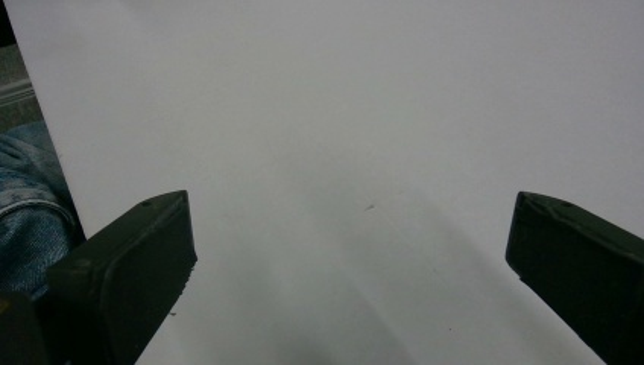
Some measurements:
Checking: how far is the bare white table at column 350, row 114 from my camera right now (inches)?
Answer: The bare white table at column 350, row 114 is at a depth of 7.8 in.
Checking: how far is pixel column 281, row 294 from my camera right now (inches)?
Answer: Pixel column 281, row 294 is at a depth of 5.3 in.
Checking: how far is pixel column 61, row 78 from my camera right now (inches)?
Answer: Pixel column 61, row 78 is at a depth of 8.2 in.
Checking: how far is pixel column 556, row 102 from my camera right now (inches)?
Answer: Pixel column 556, row 102 is at a depth of 8.3 in.
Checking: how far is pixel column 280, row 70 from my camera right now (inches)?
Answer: Pixel column 280, row 70 is at a depth of 8.6 in.
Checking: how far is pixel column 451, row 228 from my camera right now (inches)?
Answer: Pixel column 451, row 228 is at a depth of 6.1 in.
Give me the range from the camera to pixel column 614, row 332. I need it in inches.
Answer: From where the picture was taken, pixel column 614, row 332 is about 2.6 in away.
